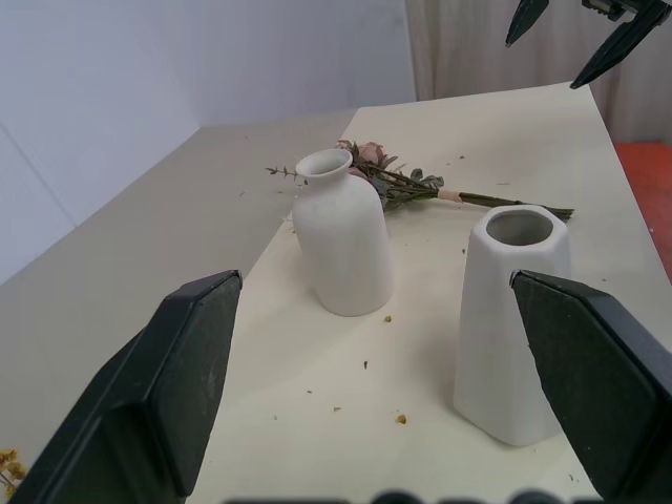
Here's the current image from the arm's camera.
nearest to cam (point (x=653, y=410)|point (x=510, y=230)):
point (x=653, y=410)
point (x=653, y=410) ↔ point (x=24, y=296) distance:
68 centimeters
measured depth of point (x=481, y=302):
21 centimeters
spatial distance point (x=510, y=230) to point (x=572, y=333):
15 centimeters
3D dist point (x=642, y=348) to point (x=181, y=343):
7 centimeters
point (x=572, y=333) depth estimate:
8 centimeters
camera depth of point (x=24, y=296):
55 centimeters
